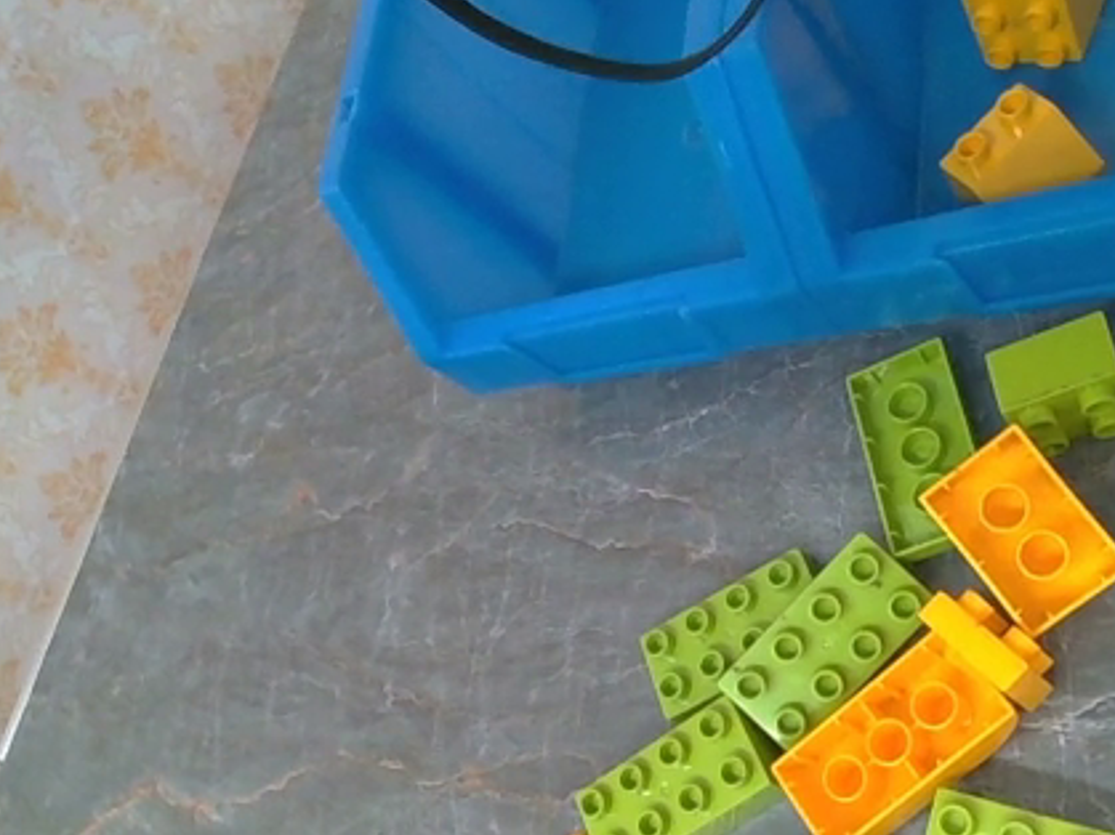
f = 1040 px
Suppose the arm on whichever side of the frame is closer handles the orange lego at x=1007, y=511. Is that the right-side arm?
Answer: Yes
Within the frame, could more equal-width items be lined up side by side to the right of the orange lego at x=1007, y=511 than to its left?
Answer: No
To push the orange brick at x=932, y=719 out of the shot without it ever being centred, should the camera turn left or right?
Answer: Left
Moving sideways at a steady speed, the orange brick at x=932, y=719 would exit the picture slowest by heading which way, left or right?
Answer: Left
